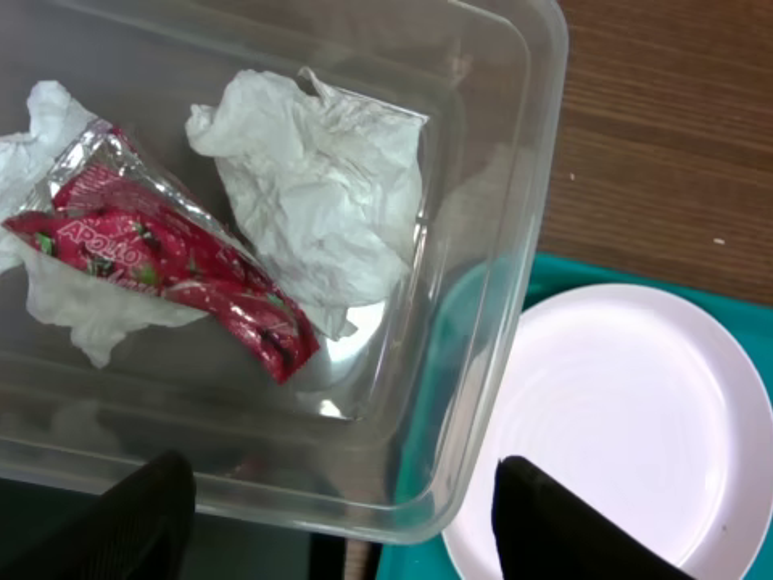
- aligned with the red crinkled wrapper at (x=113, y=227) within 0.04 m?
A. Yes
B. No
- B.
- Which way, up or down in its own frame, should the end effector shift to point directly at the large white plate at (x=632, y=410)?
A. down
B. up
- A.
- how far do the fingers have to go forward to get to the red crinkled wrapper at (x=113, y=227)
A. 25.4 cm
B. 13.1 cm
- B.
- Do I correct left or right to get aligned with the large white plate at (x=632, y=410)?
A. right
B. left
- A.
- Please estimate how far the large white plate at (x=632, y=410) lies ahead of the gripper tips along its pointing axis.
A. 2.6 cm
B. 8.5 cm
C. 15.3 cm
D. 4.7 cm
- C.
